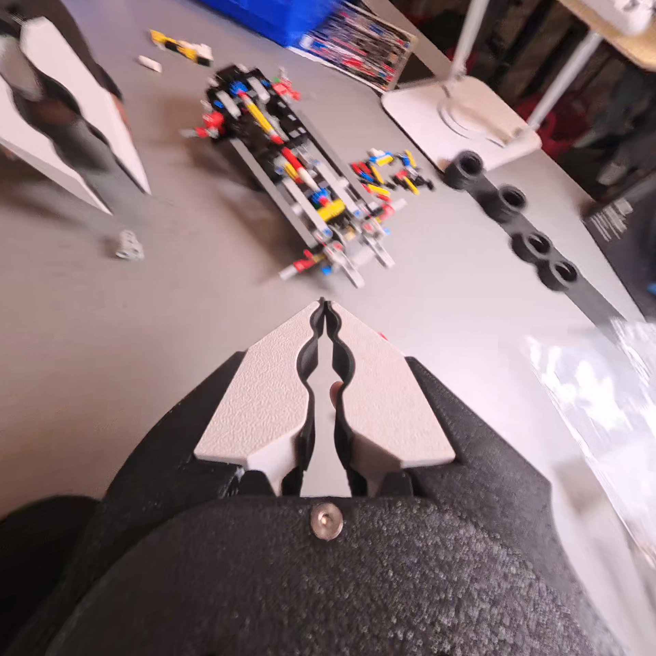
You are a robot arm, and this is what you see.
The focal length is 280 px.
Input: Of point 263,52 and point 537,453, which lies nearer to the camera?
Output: point 537,453
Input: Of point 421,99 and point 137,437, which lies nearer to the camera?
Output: point 137,437
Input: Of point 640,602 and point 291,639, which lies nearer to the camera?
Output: point 291,639
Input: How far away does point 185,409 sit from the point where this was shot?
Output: 7.5 cm
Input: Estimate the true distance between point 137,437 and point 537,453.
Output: 31.5 cm
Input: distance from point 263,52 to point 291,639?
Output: 53.4 cm
